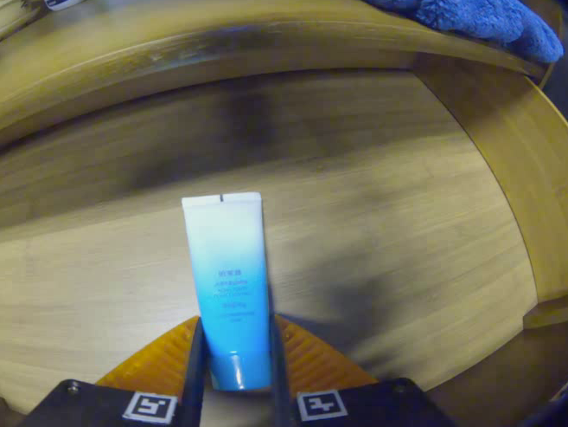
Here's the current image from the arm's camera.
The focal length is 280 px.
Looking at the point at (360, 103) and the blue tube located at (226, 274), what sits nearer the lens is the blue tube located at (226, 274).
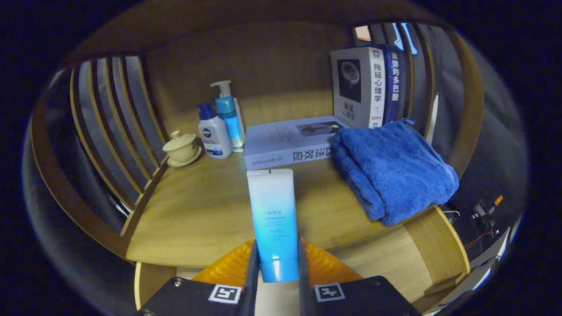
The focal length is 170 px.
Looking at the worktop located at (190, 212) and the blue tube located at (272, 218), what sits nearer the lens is the blue tube.
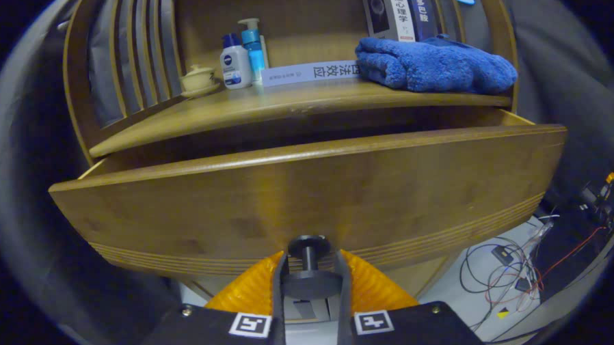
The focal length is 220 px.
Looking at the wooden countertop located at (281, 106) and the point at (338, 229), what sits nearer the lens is the point at (338, 229).
